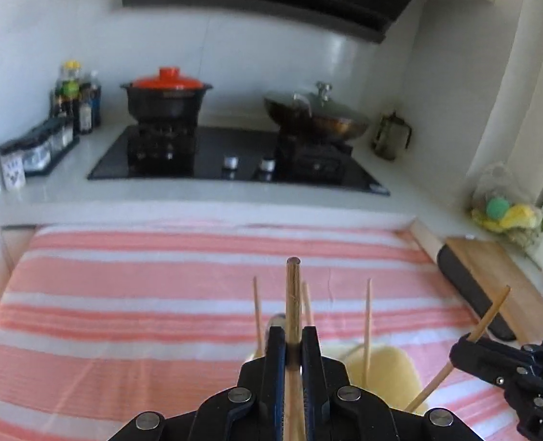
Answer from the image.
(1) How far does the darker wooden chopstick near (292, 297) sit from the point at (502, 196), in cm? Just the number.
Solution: 87.7
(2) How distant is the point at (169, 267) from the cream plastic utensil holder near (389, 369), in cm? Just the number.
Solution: 36.3
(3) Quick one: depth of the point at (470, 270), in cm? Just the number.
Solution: 51.3
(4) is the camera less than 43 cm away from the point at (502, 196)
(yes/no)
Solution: No
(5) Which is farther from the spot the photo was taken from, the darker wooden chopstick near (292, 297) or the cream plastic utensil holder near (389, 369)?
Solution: cream plastic utensil holder
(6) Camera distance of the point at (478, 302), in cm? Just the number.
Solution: 47.4
